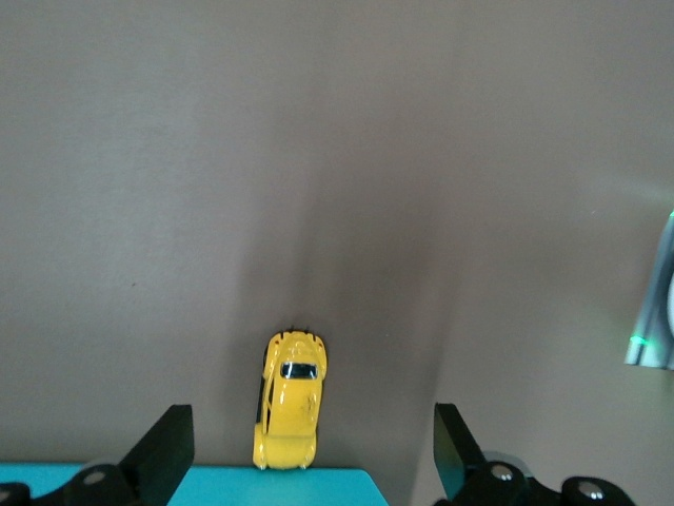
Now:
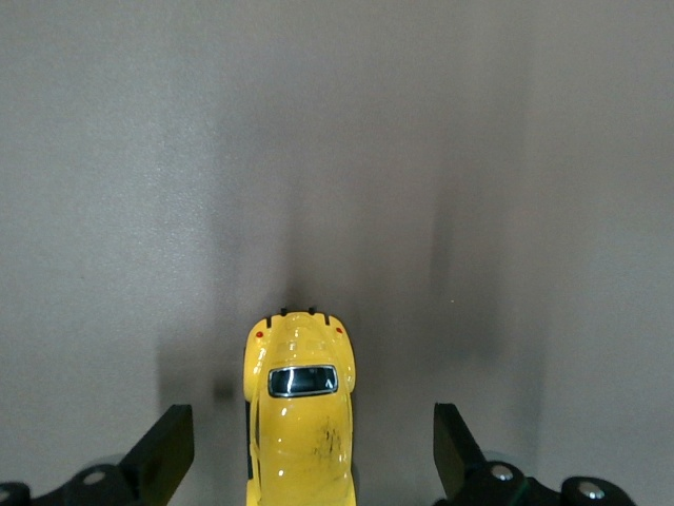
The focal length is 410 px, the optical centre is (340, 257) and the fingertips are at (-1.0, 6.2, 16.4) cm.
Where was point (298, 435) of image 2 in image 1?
[291, 400]
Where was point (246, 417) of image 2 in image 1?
[261, 388]
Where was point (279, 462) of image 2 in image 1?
[279, 414]
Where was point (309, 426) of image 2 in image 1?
[297, 396]
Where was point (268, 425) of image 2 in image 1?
[278, 390]
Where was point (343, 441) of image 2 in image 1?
[315, 406]
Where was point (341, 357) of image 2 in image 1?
[320, 360]
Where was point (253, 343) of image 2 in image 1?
[272, 346]
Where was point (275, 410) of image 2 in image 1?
[280, 385]
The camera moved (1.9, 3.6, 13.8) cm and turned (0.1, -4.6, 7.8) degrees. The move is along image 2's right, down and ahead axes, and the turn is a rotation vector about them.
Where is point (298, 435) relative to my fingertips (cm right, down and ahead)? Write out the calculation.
In image 1: (291, 400)
Lens distortion: small
Corrected for the turn = (291, 400) rotated by (-0.1, 4.6, -7.8) degrees = (344, 403)
Shift in x = 344 - 298 = 46 px
Pixels from centre = 344 - 340 = 4 px
Depth = (focal length · move right - pixels from centre · move ahead) / shift = (410 · 1.9 - 4 · 13.8) / 46 = (779 - 55.2) / 46 = 723.8 / 46 = 15.7 cm
Right of the camera = (x - centre x) · depth / focal length = (298 - 340) · 15.7 / 410 = -1.6 cm
Down from the camera = (y - centre y) · depth / focal length = (435 - 257) · 15.7 / 410 = 6.8 cm
From the fingertips = (right, down, depth) - fingertips = (-1.6, 6.8, 15.7) - (-1.0, 6.2, 16.4) = (-0.6, 0.6, -0.7) cm
Is that point where the fingertips would close? yes
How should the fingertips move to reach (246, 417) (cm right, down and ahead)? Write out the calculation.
In image 1: (261, 388)
Lens distortion: small
Corrected for the turn = (261, 388) rotated by (-0.1, 4.6, -7.8) degrees = (313, 395)
Shift in x = 313 - 246 = 67 px
Pixels from centre = 313 - 340 = -27 px
Depth = (focal length · move right - pixels from centre · move ahead) / shift = (410 · 1.9 - (-27) · 13.8) / 67 = (779 - (-372.6)) / 67 = 1151.6 / 67 = 17.2 cm
Right of the camera = (x - centre x) · depth / focal length = (246 - 340) · 17.2 / 410 = -3.9 cm
Down from the camera = (y - centre y) · depth / focal length = (417 - 257) · 17.2 / 410 = 6.7 cm
From the fingertips = (right, down, depth) - fingertips = (-3.9, 6.7, 17.2) - (-1.0, 6.2, 16.4) = (-2.9, 0.5, 0.8) cm
Is that point where the fingertips would close? maybe
